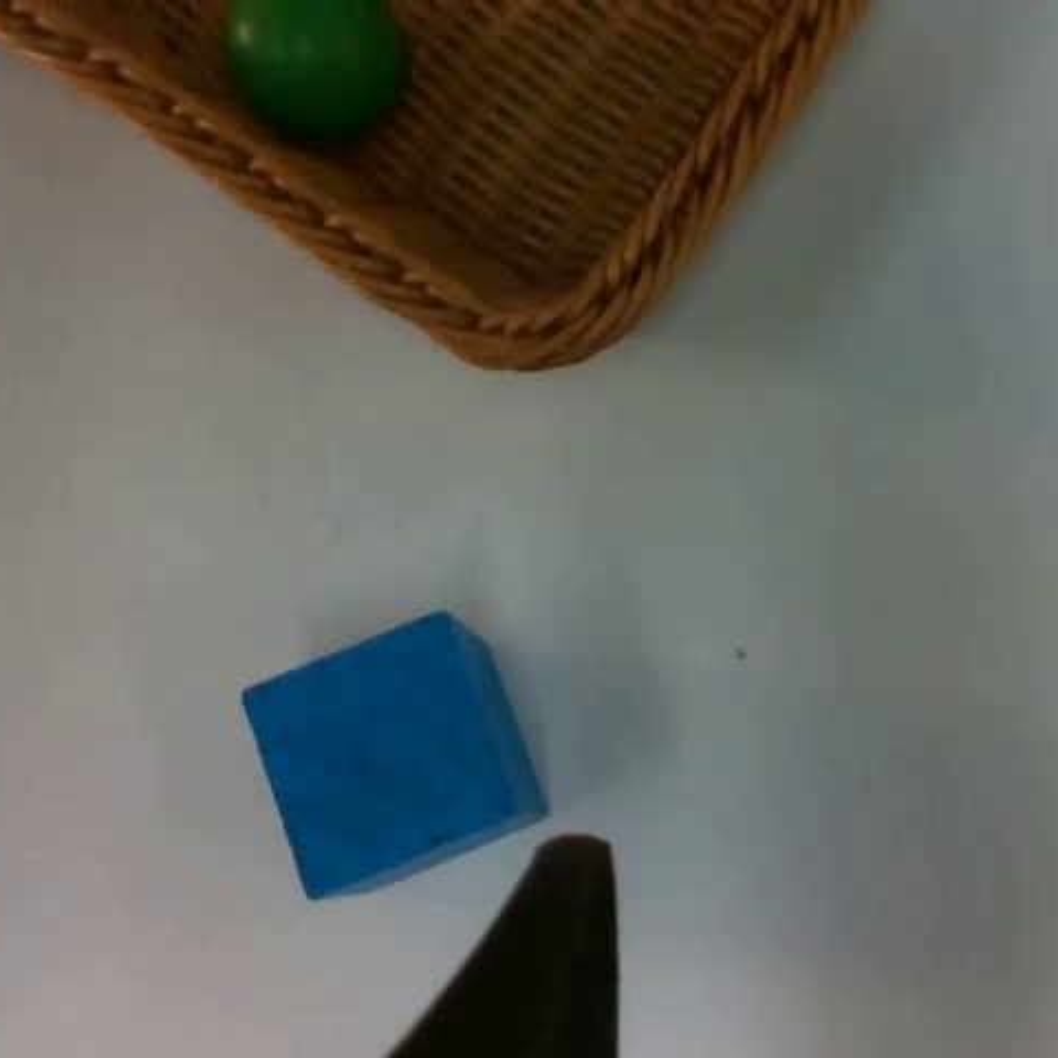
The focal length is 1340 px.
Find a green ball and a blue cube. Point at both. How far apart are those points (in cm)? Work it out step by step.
Green ball: at (311, 60), depth ≈ 33.8 cm
Blue cube: at (393, 754), depth ≈ 30.1 cm
Offset across the image ≈ 17.1 cm
Depth offset = 33.8 − 30.1 = 3.7 cm
Straight-line distance = √(offset across the image² + depth offset²) = √(17.1² + 3.7²) = 17.5 cm
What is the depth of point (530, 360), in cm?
30.3
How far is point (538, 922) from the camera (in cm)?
9.7
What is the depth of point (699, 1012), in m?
0.333
